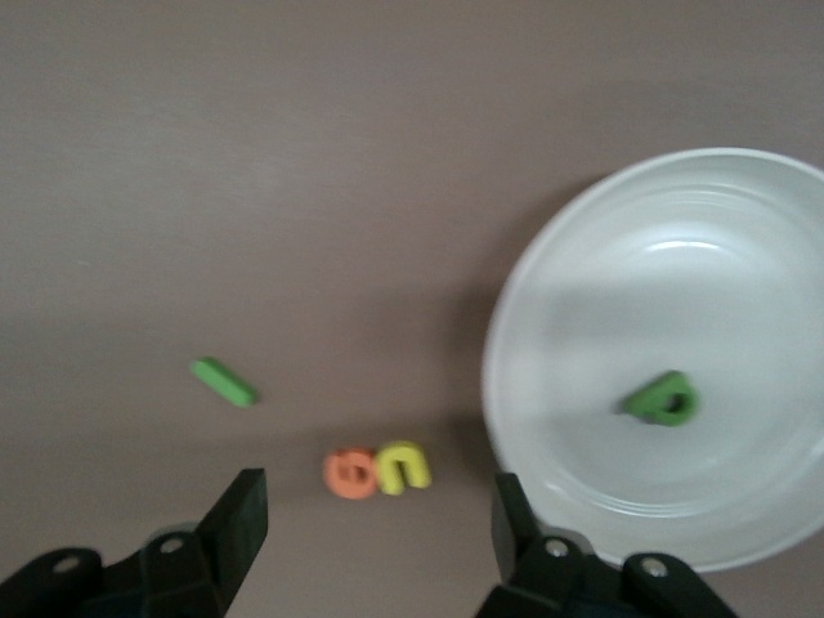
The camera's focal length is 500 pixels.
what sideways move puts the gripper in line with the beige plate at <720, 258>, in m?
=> right: 0.157
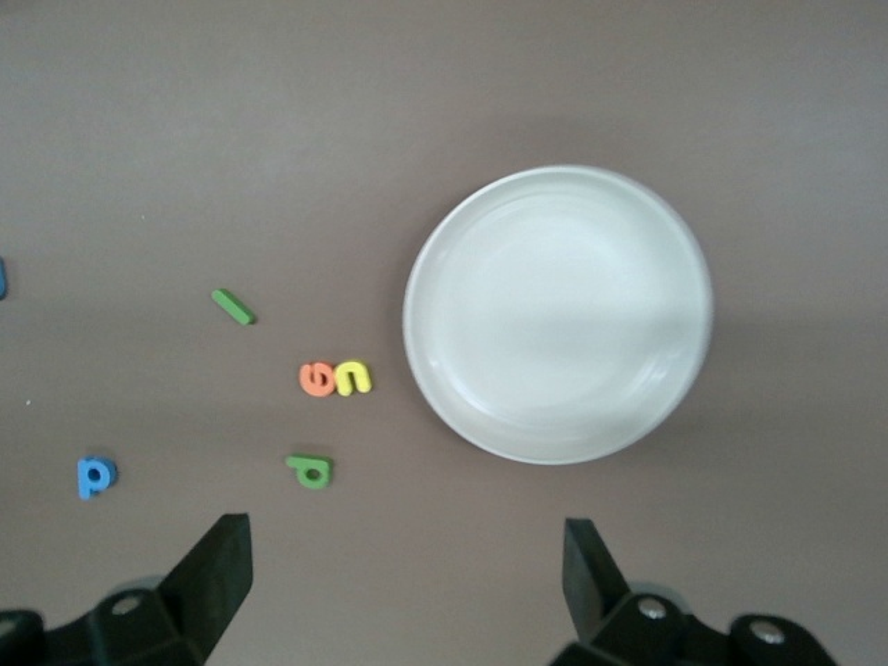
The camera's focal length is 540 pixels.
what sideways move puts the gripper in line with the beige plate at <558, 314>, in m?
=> right: 0.090
